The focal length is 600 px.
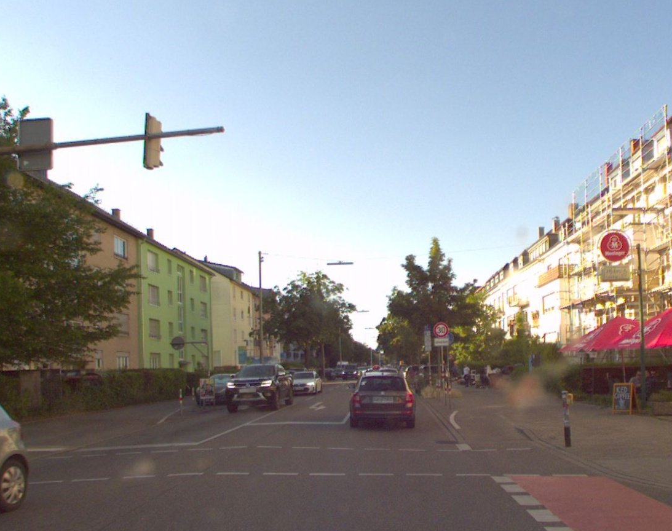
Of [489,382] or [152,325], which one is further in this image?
[152,325]

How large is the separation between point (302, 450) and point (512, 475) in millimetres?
4309

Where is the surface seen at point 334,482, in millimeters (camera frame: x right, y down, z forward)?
(-17, 2835, 7585)

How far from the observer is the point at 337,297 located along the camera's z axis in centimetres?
5821

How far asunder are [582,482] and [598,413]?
9.69m

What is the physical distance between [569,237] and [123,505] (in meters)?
42.1

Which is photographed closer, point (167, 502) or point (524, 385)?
point (167, 502)

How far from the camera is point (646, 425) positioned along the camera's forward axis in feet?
42.0

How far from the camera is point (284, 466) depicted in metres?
8.96

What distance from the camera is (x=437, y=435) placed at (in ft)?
45.1

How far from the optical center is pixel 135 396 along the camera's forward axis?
2733 centimetres

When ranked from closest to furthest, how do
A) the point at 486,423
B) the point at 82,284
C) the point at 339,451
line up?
1. the point at 339,451
2. the point at 486,423
3. the point at 82,284

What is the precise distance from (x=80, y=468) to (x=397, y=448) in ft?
18.3

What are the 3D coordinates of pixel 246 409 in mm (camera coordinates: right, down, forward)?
(-3526, 5667, 23435)

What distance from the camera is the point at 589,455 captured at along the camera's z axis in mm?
9787

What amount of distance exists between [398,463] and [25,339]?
14.2 meters

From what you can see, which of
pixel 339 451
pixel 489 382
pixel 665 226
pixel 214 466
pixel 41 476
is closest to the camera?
pixel 41 476

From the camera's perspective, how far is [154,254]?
5145 centimetres

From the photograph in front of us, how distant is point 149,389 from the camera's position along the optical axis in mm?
28752

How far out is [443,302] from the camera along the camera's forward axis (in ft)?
90.8

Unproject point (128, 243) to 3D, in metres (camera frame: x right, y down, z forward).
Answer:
(-15.20, -1.44, 46.31)

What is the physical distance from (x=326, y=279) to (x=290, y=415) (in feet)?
126

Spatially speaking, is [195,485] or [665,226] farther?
[665,226]
